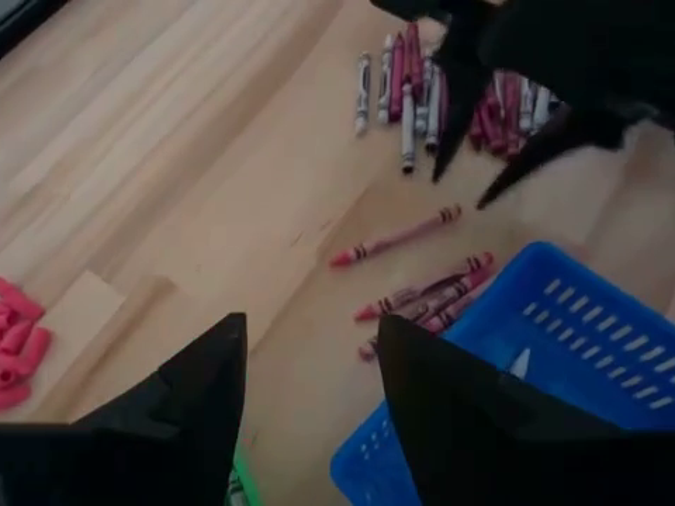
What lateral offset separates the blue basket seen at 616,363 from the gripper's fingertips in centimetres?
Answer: Right: 16.1cm.
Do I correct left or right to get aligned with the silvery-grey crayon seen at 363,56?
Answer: Right.
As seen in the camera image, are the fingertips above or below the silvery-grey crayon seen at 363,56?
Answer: Below.
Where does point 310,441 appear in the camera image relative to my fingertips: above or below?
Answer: Below.
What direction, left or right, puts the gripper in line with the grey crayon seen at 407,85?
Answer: Right.
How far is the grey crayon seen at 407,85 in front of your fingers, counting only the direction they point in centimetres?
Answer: 27.1cm.
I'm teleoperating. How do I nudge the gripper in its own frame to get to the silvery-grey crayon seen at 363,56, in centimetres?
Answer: Right: 6.1cm, then up: 8.3cm, then forward: 30.7cm.
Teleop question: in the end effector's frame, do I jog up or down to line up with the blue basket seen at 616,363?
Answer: Down.
